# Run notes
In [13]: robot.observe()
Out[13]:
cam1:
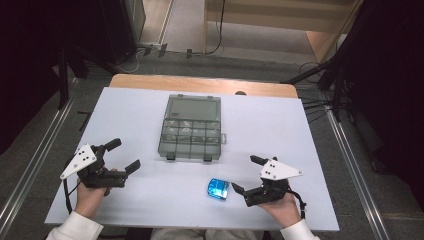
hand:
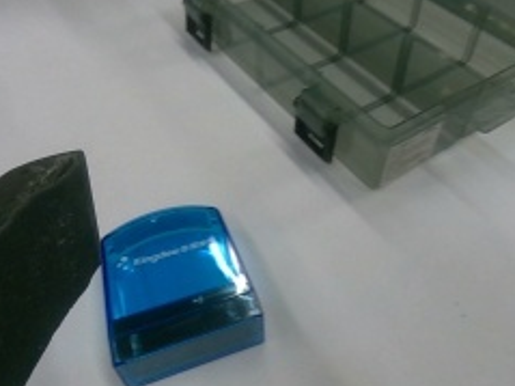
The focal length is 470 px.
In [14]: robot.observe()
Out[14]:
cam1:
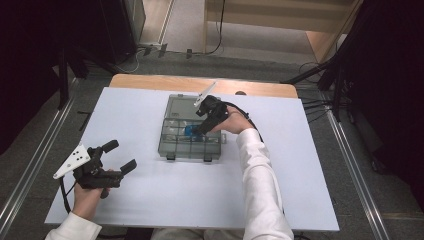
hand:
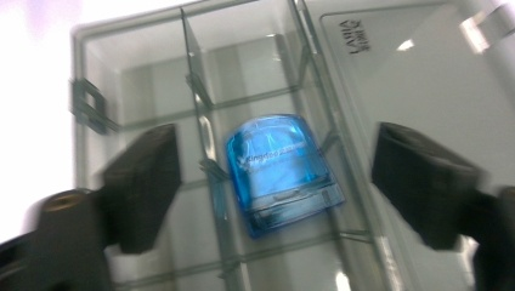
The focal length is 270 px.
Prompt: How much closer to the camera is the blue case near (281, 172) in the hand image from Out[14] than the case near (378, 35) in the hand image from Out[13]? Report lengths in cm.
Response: 12.8 centimeters

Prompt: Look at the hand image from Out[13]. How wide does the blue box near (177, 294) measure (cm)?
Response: 4.8 centimeters

